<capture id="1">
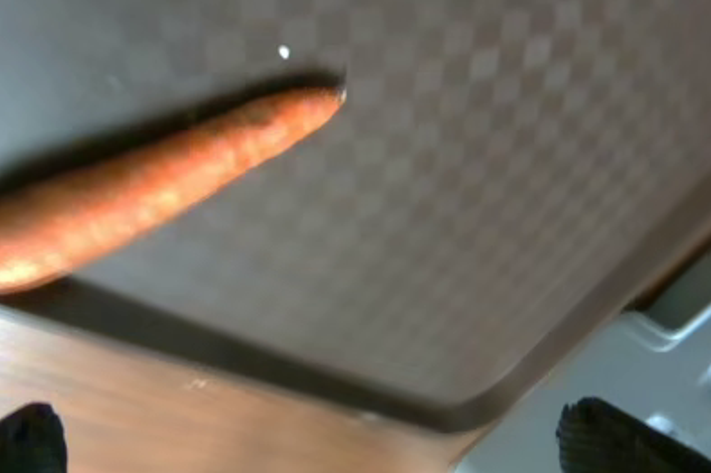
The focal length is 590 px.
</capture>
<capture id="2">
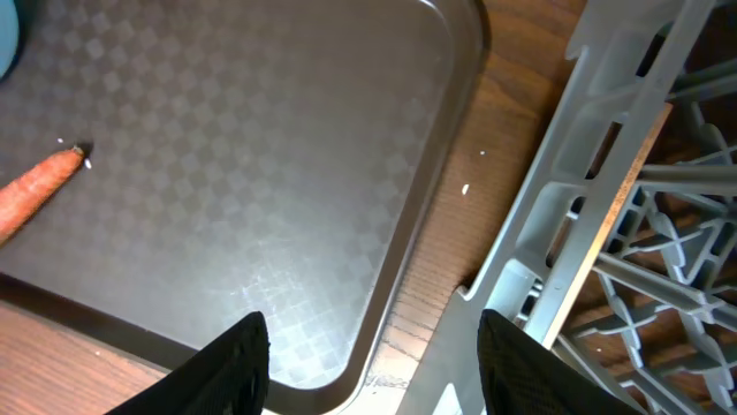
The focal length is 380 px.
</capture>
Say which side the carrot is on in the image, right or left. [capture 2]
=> left
